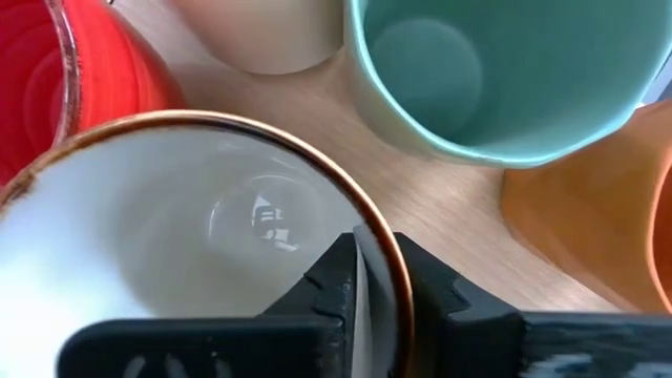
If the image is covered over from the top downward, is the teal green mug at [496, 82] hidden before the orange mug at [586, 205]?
yes
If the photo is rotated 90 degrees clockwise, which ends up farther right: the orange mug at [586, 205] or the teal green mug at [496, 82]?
the teal green mug
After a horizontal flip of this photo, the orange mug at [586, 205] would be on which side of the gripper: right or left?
left
